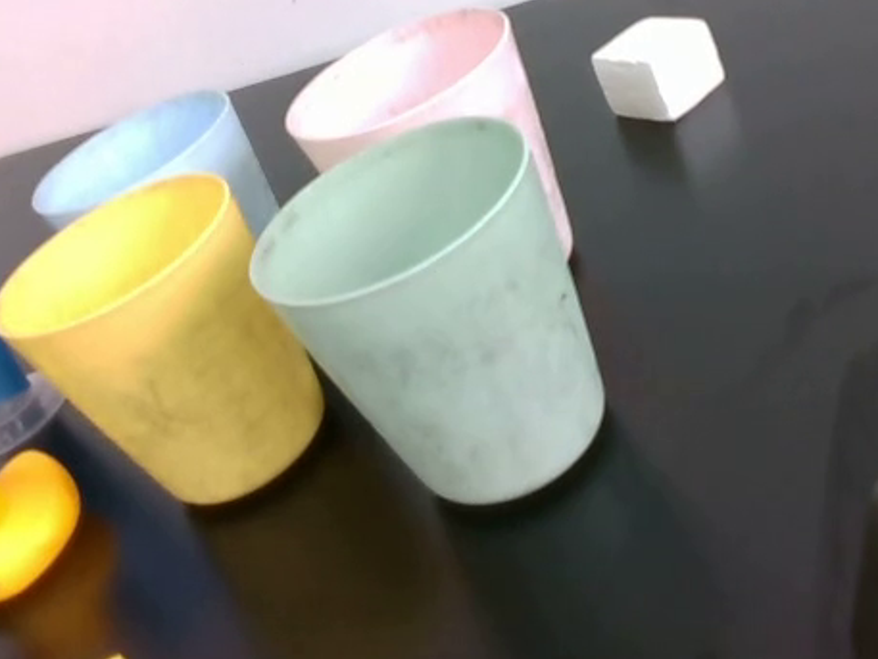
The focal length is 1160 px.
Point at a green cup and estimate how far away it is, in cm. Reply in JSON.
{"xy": [423, 291], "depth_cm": 24.0}
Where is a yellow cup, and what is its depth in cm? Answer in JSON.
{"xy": [137, 310], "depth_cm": 29.1}
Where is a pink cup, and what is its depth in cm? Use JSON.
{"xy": [394, 75], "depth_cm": 42.8}
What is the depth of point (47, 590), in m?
0.347
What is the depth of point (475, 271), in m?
0.243
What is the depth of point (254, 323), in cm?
31.5
